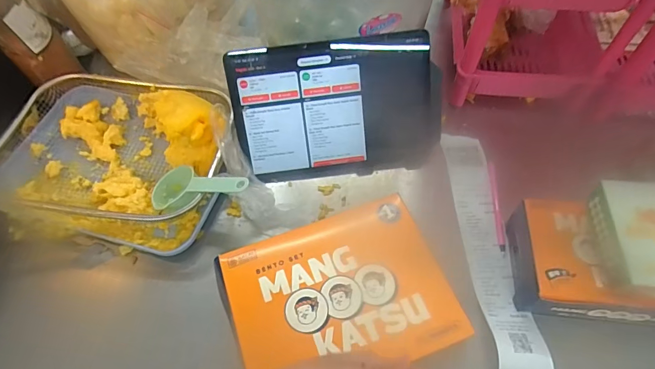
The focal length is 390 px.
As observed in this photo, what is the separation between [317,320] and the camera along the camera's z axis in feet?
1.263

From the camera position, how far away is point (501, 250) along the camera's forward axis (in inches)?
18.18

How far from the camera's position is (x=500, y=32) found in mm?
567

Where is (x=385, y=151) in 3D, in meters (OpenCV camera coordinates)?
(0.078, -0.045, 0.520)

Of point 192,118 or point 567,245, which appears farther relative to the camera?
point 192,118

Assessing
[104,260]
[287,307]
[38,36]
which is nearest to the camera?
[287,307]

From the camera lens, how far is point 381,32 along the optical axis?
48.4 centimetres

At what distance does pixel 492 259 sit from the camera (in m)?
0.457

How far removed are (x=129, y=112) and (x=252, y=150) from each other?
0.213m

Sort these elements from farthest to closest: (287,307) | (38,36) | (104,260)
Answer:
(38,36)
(104,260)
(287,307)

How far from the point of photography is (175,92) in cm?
49.7

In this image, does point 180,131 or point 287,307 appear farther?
point 180,131

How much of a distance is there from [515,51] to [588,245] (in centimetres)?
35.2

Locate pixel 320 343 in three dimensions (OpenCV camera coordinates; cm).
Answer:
(-0.7, 15.3, 37.5)

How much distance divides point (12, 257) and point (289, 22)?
481 mm

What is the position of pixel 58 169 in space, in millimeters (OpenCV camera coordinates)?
(-359, -20, 519)

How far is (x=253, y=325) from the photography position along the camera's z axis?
1.256 feet

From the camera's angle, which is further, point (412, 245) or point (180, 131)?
point (180, 131)

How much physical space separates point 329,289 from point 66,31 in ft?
1.871

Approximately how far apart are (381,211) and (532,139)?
0.315 meters

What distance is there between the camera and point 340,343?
377 mm

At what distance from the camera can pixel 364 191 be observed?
1.688 ft

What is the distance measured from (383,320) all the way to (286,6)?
45.1cm
